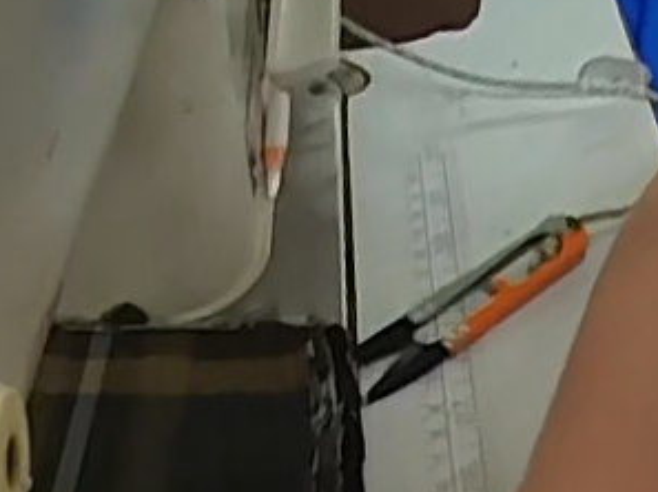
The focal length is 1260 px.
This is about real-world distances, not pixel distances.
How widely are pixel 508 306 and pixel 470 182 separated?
0.067 metres

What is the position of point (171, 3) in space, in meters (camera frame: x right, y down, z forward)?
(-0.043, -0.067, 0.346)

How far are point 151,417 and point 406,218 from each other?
0.413ft

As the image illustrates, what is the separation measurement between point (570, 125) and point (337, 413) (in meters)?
0.172

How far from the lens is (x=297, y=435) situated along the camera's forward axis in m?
0.361

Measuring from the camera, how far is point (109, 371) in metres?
0.380

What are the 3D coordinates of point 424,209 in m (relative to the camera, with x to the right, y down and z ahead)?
(0.034, -0.013, 0.452)

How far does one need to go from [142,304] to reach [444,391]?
101mm

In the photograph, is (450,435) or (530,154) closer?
(450,435)

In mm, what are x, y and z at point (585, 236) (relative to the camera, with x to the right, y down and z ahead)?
(86, -3, 426)

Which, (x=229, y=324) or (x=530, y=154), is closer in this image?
(x=229, y=324)

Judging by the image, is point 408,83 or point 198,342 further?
point 408,83

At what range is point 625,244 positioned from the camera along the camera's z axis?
14.19 inches

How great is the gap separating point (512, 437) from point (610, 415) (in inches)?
2.60

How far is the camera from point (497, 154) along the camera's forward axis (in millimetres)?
472

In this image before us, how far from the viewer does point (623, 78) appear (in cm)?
48.5

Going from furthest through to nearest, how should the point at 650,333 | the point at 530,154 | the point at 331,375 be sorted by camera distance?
the point at 530,154 → the point at 331,375 → the point at 650,333

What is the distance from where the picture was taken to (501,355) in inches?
15.76

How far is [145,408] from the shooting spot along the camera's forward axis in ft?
1.223

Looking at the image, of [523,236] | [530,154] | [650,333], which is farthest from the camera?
[530,154]

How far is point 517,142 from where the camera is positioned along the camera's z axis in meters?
0.475

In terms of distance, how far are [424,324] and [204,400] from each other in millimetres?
77

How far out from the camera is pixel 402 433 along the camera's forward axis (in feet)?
1.235
